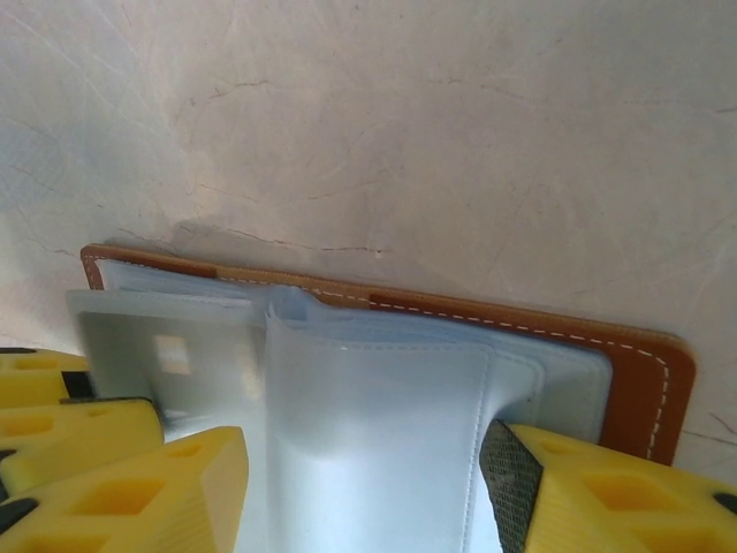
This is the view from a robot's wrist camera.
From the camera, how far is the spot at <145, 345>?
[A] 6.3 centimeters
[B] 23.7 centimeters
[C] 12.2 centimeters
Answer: C
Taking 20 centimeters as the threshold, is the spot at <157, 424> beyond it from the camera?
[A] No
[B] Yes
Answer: A
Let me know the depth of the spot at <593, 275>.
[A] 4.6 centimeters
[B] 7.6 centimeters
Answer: B
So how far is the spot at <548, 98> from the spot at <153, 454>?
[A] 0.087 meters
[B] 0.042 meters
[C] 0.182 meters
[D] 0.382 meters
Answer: A
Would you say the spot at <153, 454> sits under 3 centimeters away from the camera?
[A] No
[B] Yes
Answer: A
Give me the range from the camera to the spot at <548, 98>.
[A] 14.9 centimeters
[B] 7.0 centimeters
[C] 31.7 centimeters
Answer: B
